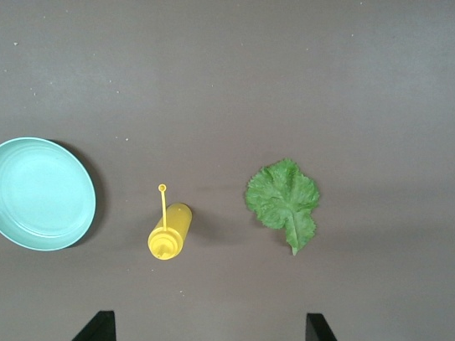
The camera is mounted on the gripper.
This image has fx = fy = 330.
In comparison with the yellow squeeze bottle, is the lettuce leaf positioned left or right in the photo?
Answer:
right
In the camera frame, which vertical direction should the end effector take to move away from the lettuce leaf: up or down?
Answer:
down
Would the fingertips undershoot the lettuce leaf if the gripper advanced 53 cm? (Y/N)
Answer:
N
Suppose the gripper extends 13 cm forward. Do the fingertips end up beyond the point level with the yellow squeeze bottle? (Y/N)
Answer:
N
